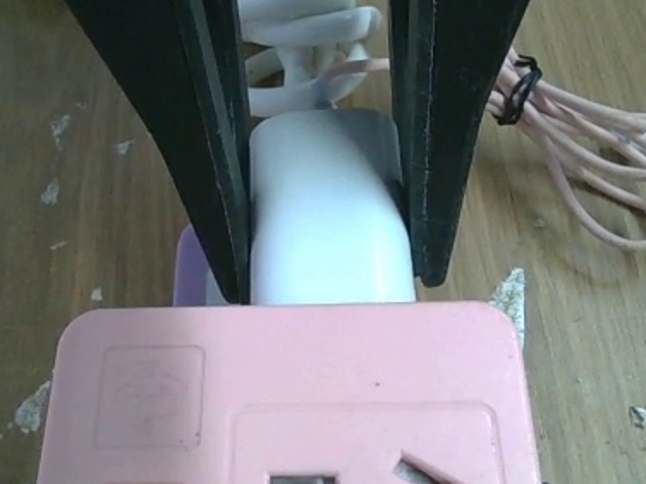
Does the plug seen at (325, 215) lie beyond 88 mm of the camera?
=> Yes.
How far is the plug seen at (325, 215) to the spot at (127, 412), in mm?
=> 46
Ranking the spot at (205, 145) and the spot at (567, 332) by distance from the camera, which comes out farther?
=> spot at (567, 332)
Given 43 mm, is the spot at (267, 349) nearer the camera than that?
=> No.
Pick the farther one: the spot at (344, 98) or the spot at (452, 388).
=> spot at (344, 98)
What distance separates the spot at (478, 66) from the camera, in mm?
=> 95
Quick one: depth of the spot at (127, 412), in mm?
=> 79
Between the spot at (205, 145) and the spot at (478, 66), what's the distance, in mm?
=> 40
